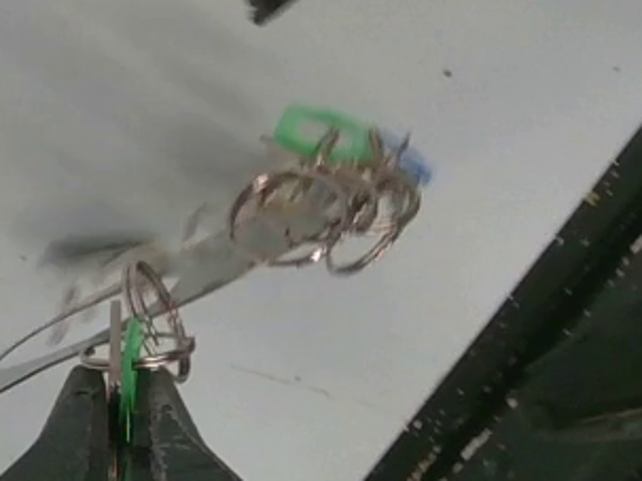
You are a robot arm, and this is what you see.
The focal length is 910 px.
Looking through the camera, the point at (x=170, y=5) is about 36.4 centimeters away.
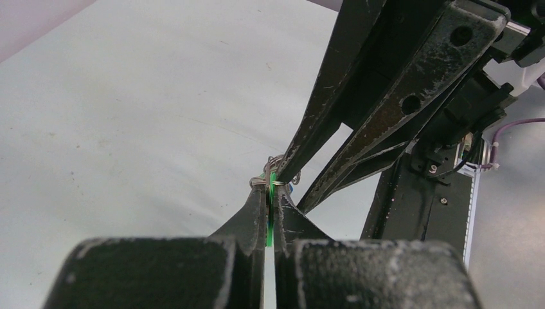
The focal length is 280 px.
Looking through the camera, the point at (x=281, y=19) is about 64.2 centimeters away.
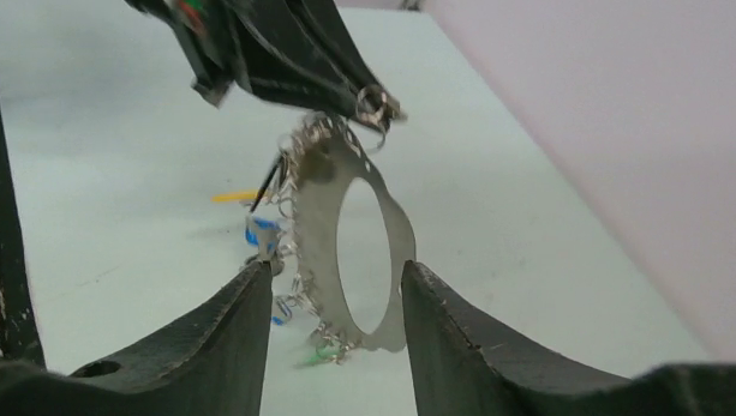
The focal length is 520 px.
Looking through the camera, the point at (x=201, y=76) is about 25.9 centimeters away.
